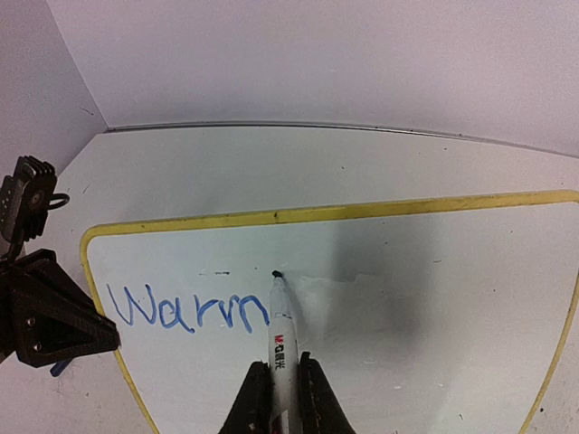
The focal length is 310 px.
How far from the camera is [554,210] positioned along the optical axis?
11.5cm

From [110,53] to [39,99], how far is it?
0.209 meters

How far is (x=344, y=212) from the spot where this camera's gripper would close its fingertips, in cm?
7.2

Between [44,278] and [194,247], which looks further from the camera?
[44,278]

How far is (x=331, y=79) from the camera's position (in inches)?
19.30

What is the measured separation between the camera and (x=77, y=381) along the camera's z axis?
0.954ft

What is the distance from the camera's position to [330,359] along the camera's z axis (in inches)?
6.06

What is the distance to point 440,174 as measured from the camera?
0.402 m

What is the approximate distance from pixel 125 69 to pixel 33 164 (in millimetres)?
581

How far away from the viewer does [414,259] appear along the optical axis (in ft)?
0.439

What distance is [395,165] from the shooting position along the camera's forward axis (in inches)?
16.96

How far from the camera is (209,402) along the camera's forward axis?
0.177m

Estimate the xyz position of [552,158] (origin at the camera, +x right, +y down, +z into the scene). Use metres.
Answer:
(0.453, -0.102, 0.381)

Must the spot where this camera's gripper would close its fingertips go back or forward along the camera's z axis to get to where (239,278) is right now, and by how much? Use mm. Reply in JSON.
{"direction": "forward", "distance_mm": 57}

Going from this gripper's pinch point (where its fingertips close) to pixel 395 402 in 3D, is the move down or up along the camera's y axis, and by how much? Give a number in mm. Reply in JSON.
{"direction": "down", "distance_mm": 59}

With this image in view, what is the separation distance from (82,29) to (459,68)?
77.9 cm

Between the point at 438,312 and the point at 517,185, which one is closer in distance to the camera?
the point at 438,312

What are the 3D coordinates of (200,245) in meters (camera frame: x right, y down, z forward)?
(-0.040, 0.013, 0.150)

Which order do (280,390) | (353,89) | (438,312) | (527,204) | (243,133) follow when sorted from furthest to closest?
(243,133)
(353,89)
(438,312)
(527,204)
(280,390)

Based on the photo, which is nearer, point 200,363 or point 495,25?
point 200,363

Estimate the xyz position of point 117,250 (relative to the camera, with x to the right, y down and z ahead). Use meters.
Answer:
(-0.094, 0.017, 0.160)

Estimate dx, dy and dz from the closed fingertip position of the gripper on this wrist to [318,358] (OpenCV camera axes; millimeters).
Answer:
(17, 23, 61)

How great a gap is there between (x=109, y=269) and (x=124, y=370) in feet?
0.264

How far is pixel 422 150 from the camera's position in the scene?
440mm

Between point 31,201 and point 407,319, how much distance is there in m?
0.232

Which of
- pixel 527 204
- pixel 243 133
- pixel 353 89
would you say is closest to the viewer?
pixel 527 204

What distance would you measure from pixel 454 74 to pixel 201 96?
1.590 feet
